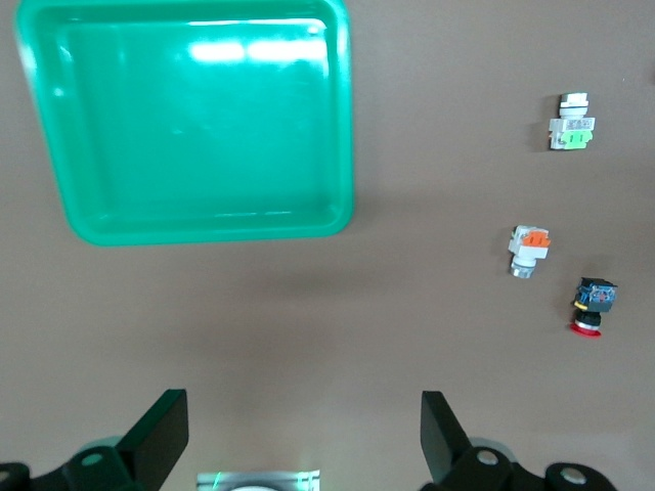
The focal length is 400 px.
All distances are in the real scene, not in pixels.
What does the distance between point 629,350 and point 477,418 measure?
0.246 m

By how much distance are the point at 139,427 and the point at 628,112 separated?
0.589 m

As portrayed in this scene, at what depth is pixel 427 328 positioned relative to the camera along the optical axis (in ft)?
1.820

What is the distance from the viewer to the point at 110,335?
21.14 inches

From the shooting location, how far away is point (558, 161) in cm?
48.8

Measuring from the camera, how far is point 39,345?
1.764 ft

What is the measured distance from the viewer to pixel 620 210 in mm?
512

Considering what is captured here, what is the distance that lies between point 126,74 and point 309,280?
32.0 centimetres

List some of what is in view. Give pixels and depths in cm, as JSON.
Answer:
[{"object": "green tray", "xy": [195, 122], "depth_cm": 45.3}]

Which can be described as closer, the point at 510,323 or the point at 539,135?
the point at 539,135

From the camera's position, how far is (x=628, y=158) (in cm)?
49.1

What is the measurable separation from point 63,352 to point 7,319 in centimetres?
8.1

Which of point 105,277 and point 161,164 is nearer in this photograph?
point 161,164

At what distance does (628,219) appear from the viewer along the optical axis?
0.516m

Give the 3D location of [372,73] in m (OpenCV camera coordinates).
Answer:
(0.047, -0.200, 0.446)

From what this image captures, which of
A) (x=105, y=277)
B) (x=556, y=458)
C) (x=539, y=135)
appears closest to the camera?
(x=539, y=135)

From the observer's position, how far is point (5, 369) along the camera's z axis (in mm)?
548

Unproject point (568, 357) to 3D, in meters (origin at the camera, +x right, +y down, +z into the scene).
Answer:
(0.352, 0.159, 0.582)
